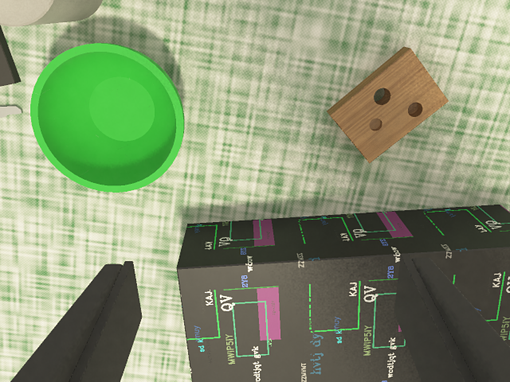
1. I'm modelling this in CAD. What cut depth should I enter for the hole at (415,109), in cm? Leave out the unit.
0.9
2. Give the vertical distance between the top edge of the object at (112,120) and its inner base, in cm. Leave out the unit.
3.8
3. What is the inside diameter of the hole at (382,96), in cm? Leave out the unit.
1.2
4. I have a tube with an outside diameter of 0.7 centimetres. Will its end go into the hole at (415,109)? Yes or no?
Yes
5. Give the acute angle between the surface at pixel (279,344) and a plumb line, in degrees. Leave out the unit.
90
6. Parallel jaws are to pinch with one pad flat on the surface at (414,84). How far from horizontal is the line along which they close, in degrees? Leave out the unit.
90
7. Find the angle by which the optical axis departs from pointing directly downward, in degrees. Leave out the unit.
22
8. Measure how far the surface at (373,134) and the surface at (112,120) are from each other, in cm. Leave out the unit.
18.2
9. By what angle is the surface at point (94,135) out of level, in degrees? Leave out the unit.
39
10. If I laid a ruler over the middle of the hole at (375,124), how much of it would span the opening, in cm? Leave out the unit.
0.9
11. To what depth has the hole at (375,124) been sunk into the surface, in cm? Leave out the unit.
0.4
